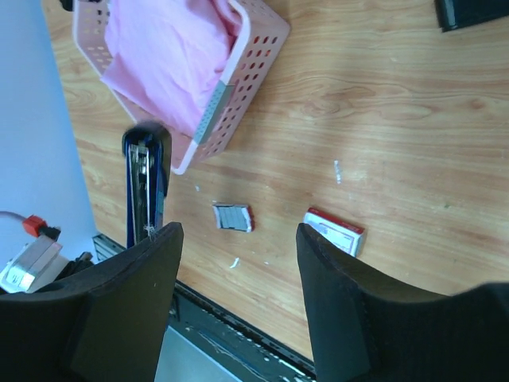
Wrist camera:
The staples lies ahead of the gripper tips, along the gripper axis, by 18.6 cm.
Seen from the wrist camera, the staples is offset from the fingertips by 2.3 cm to the left.
